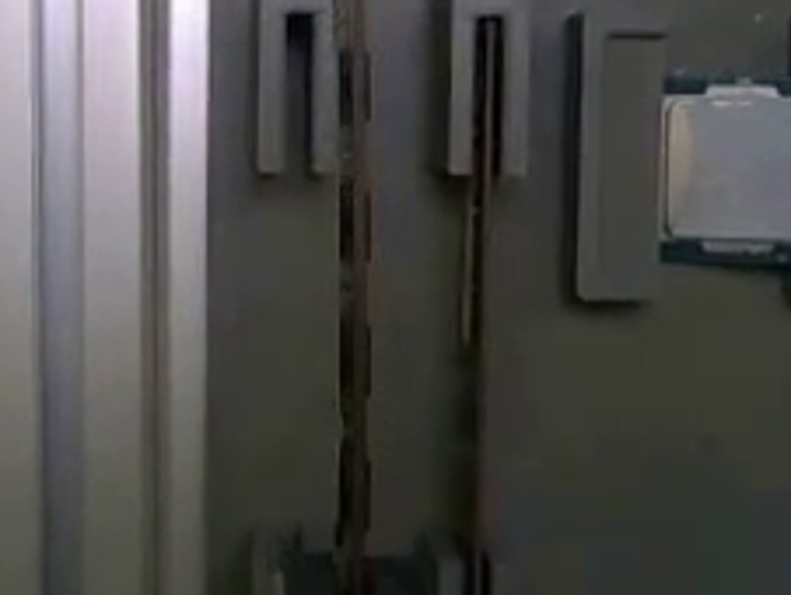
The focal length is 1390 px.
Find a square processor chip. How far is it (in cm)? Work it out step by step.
Location: (750, 145)
Endpoints: (750, 82), (750, 264)
Size in the image = 264 - 82 = 182 px
True size ≈ 3.6 cm
Depth = focal length · true size / size in the image = 1390 · 3.6 / 182 = 27.5 cm
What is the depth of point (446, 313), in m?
0.28
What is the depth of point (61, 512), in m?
0.29
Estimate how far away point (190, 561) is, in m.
0.29
